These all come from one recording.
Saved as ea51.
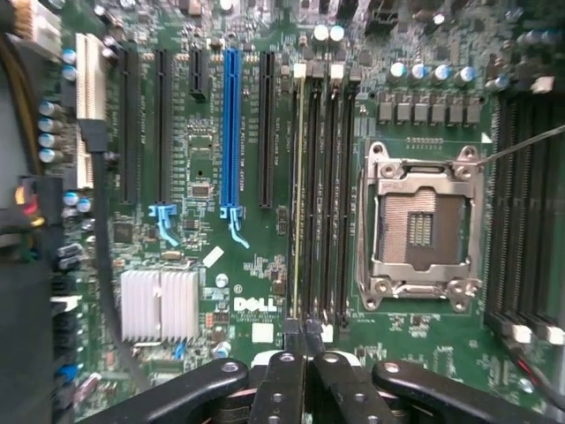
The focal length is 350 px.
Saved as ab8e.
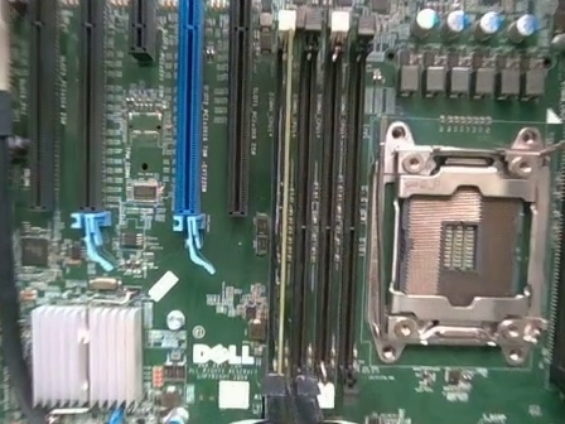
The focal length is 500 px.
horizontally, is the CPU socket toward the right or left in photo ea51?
Right
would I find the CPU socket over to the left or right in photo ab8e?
Right
